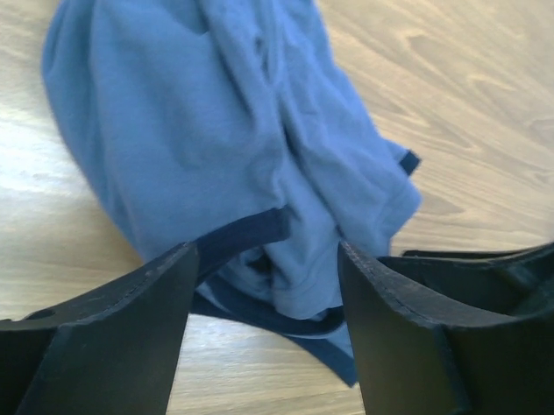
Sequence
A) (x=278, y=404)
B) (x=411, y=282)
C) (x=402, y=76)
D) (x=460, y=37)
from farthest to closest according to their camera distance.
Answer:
(x=460, y=37) → (x=402, y=76) → (x=278, y=404) → (x=411, y=282)

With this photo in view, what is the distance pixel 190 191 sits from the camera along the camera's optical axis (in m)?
0.162

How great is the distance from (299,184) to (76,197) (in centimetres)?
12.4

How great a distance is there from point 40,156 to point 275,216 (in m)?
0.129

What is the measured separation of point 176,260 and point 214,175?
0.053 meters

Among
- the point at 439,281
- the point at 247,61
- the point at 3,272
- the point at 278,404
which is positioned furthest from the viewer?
the point at 278,404

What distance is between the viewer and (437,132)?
0.345 m

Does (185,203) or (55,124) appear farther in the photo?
(55,124)

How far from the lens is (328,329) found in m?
0.247

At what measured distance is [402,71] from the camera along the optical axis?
12.55 inches

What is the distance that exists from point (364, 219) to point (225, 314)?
0.113 metres

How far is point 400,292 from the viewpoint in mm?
87

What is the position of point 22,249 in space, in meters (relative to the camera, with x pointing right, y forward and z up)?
(-0.132, 0.177, -0.022)

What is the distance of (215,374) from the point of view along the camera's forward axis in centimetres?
23.0

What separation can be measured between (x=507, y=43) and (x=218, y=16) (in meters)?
0.424

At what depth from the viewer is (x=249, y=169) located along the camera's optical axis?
0.536 ft

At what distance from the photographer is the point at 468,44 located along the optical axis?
37.1cm

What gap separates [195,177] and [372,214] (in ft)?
0.452

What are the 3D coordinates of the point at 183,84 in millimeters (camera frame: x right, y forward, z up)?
(-40, 149, 53)

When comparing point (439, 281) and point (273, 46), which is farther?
point (439, 281)

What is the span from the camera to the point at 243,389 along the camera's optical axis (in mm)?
240

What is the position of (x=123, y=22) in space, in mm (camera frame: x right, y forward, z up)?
(-66, 147, 79)
